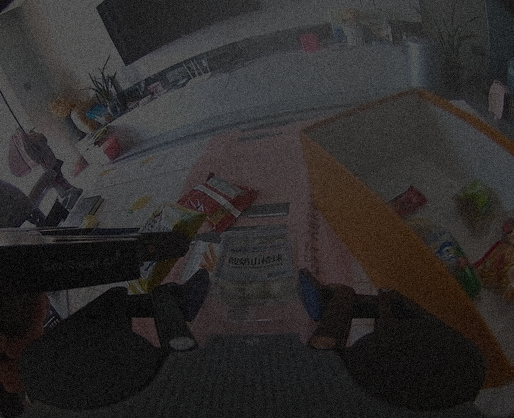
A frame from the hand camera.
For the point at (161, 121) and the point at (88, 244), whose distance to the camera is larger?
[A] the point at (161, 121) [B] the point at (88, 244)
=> [A]
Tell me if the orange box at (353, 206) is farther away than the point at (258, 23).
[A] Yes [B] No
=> [B]
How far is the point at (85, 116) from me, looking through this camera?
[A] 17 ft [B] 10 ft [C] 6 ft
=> [C]
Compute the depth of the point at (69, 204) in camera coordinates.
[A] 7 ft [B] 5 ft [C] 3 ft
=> [B]
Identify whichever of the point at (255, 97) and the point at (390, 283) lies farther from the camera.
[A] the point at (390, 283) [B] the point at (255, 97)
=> [B]
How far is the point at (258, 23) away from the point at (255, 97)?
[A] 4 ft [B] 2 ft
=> [B]
